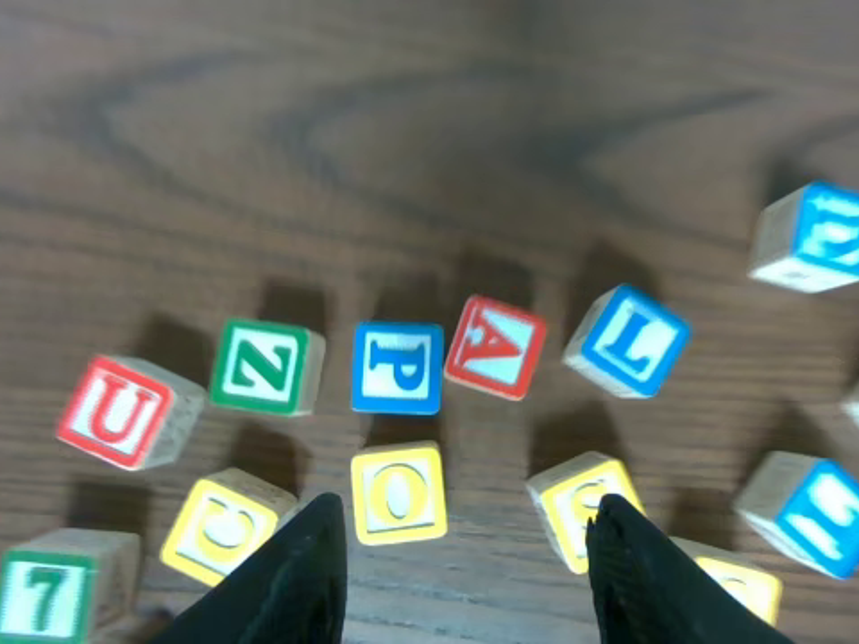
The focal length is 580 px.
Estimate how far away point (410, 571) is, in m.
0.221
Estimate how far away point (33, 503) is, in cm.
21.7
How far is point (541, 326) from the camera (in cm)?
20.4
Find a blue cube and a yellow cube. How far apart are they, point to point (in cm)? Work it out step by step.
Blue cube: pixel (398, 349), depth ≈ 20.0 cm
Yellow cube: pixel (398, 473), depth ≈ 19.5 cm
Difference in the image plane ≈ 4.1 cm
Depth difference = 20.0 - 19.5 = 0.5 cm
Total distance = sqrt(difference in the image plane^2 + depth difference^2) = sqrt(4.1^2 + 0.5^2) = 4.1 cm
